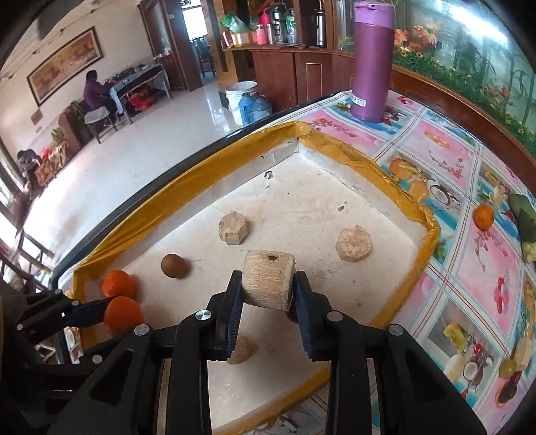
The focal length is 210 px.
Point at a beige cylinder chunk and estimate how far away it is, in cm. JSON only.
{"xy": [267, 271], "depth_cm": 10.7}
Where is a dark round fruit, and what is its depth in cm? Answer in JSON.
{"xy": [174, 265], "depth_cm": 15.6}
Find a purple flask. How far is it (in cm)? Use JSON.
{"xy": [365, 104], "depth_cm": 26.2}
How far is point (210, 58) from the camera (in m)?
3.082
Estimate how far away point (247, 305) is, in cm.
14.9
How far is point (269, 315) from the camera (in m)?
0.142
